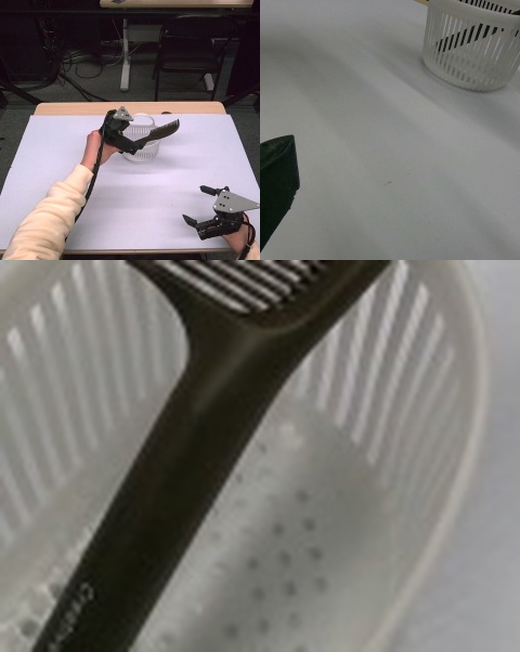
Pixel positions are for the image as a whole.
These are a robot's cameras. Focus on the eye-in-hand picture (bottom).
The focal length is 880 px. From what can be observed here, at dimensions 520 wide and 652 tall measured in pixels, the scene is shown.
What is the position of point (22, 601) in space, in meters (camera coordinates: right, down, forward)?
(-0.059, 0.036, 0.219)

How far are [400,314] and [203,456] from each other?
5.3cm

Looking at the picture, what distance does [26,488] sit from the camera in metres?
0.207

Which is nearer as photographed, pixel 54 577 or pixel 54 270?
pixel 54 270

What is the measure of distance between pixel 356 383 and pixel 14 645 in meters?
0.106

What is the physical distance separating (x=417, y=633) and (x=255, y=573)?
0.043 m

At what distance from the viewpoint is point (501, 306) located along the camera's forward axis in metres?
0.273

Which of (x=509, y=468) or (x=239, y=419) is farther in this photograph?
(x=509, y=468)

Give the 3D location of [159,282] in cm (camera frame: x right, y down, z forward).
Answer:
(-2.1, -3.6, 17.8)

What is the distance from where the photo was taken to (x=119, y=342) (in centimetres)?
20.5

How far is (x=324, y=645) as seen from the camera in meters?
0.218

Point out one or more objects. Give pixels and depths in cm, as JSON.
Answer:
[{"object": "comb", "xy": [272, 294], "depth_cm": 16.8}]

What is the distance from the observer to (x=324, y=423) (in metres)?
0.237

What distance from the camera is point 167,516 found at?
0.568 ft

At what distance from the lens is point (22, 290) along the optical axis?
171 millimetres

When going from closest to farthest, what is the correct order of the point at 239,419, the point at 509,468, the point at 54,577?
1. the point at 239,419
2. the point at 54,577
3. the point at 509,468

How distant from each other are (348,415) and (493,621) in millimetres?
63

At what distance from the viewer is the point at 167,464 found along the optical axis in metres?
0.172
